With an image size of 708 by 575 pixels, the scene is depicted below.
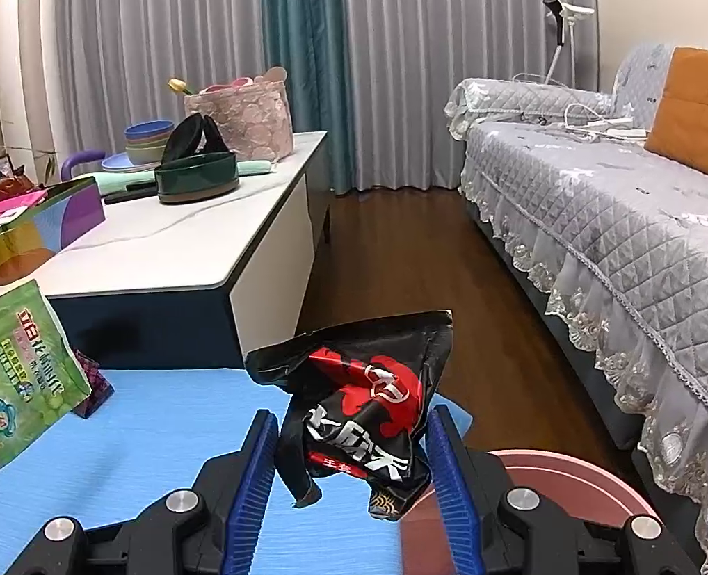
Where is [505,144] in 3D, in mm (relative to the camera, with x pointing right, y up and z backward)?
(425, 406, -1105)

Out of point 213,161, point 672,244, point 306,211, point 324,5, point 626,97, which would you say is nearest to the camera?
point 672,244

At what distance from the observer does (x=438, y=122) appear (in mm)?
2026

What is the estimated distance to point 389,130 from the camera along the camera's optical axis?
6.769 ft

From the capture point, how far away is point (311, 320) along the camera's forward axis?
1.091 m

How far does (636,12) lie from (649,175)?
1327mm

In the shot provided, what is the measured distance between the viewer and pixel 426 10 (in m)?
1.767

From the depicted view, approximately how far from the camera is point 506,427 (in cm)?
71.9

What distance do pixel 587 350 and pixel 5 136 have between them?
95.79 inches

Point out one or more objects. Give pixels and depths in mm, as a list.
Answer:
- pink bin (616, 501): 281 mm
- black-red wrapper (366, 411): 116 mm

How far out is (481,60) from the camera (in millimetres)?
1877

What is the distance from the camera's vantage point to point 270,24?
1.790 meters

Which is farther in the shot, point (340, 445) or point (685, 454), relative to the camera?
point (685, 454)

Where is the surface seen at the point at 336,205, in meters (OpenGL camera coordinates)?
(-0.083, 0.390, -2.003)

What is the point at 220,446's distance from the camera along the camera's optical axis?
0.318 meters

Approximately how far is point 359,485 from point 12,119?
226.1 centimetres

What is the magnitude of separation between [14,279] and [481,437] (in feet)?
2.519

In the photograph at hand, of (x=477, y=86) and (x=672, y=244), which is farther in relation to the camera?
(x=477, y=86)
